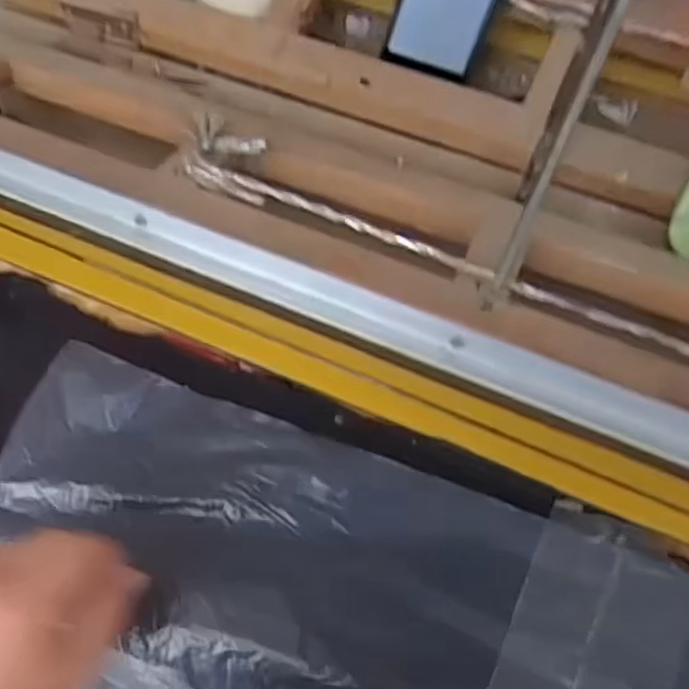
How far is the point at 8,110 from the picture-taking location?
58.7cm

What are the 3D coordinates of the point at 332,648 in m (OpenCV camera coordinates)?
(-0.007, 0.181, 0.398)

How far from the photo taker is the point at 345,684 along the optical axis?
1.281 feet

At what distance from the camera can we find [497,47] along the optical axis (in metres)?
0.68

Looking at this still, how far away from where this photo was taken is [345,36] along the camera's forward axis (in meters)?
0.70

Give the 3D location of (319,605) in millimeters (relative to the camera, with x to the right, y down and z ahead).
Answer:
(-16, 158, 408)

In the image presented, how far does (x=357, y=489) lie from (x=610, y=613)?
6.64 inches

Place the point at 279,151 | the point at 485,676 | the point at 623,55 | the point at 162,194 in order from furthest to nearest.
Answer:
the point at 623,55, the point at 279,151, the point at 162,194, the point at 485,676

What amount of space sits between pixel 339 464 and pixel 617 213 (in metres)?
0.28

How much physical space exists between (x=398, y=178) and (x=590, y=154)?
0.458ft

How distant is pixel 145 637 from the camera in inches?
15.87

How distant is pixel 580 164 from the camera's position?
1.842 feet

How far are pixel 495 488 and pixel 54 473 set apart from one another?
0.964ft

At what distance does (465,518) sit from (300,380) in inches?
5.62

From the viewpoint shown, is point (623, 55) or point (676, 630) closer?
point (676, 630)

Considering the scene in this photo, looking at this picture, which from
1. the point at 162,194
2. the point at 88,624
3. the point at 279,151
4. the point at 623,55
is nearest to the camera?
the point at 88,624

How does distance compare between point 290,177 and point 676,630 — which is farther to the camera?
point 290,177

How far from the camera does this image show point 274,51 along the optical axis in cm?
60.2

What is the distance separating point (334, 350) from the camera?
19.22 inches

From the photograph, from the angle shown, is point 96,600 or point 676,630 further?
point 676,630

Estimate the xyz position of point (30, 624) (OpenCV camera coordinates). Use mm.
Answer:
(-159, 142, 321)

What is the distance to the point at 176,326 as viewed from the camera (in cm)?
51.2

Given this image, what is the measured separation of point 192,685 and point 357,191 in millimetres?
356
